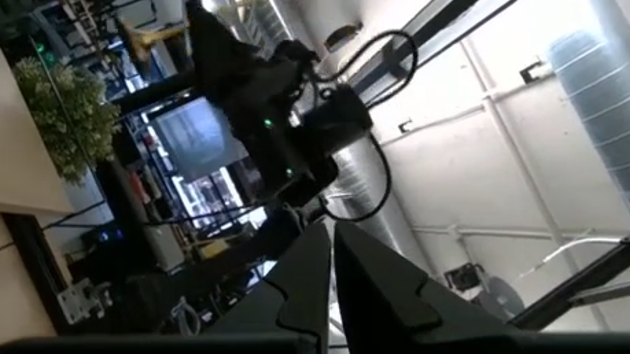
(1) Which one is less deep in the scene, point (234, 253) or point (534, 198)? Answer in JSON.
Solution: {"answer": "point (234, 253)"}
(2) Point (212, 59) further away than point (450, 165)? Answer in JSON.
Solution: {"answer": false}
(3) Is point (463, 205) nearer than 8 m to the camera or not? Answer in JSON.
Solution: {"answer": true}
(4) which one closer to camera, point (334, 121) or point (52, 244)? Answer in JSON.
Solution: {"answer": "point (334, 121)"}
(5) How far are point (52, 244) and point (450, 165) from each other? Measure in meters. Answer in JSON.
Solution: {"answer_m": 3.13}
